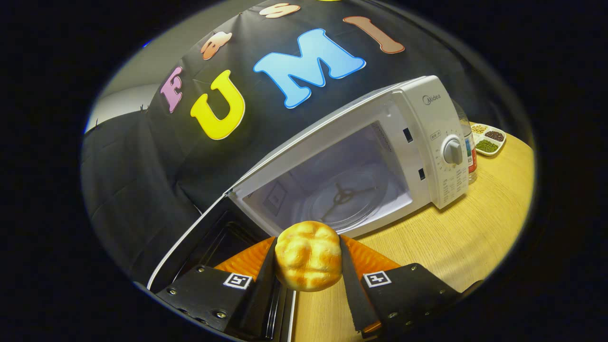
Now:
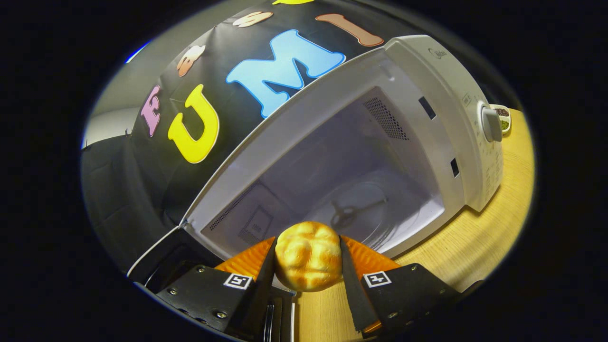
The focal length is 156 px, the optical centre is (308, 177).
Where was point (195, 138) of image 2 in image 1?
[220, 118]
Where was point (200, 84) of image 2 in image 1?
[227, 70]
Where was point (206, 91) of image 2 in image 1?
[233, 77]
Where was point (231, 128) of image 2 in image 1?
[255, 111]
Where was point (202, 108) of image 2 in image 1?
[228, 91]
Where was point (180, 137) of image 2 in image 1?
[204, 116]
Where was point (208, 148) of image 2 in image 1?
[232, 127]
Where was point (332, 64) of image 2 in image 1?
[352, 68]
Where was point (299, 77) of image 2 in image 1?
[322, 76]
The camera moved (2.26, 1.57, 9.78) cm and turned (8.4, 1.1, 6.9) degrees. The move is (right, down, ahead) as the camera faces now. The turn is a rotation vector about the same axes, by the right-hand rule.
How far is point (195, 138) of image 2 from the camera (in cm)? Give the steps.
Match in image 1: (220, 118)
Lens distortion: too large to triangulate
Estimated depth ≈ 48.5 cm
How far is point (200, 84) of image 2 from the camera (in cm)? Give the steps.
Match in image 1: (227, 70)
Lens distortion: too large to triangulate
Estimated depth ≈ 41.0 cm
